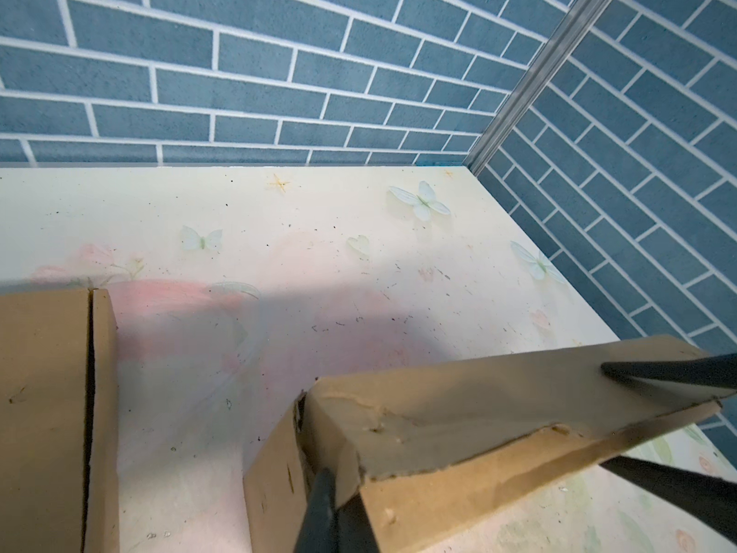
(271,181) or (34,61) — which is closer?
(34,61)

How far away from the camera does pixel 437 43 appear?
49.2 centimetres

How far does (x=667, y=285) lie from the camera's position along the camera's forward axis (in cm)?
57.3

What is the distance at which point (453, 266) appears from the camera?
1.592 ft

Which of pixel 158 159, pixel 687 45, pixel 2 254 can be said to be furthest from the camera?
pixel 687 45

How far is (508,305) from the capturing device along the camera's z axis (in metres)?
0.488

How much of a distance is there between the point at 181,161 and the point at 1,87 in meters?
0.164

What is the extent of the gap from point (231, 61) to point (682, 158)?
0.656 metres

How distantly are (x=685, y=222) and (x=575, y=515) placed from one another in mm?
467

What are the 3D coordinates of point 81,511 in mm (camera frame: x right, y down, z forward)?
(-145, 110, 130)

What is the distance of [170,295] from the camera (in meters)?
0.267

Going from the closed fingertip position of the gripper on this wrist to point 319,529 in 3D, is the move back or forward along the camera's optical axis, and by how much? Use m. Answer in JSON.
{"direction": "back", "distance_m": 0.024}

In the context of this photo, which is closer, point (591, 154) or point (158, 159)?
point (158, 159)

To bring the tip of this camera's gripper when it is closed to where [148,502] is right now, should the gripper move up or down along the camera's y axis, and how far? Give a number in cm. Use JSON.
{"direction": "down", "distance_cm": 8.2}

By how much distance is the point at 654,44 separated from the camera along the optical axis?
0.556m

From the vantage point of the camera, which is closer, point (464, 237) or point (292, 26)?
point (292, 26)

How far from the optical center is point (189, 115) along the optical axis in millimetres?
365

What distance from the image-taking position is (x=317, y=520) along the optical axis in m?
0.067

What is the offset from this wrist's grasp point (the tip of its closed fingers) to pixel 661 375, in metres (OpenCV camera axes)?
(0.143, -0.016, 0.065)

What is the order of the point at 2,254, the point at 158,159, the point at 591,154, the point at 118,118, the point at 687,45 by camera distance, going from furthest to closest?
the point at 591,154, the point at 687,45, the point at 158,159, the point at 118,118, the point at 2,254

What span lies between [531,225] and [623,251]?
0.527 ft

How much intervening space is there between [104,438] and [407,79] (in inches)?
21.56

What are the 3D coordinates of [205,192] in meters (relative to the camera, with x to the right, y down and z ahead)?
(-0.198, -0.093, 0.359)

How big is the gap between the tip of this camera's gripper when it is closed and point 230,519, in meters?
0.167

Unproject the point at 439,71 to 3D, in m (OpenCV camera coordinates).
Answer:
(0.106, -0.300, 0.534)

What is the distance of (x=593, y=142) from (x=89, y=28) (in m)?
0.735

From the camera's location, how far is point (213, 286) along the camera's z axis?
292 millimetres
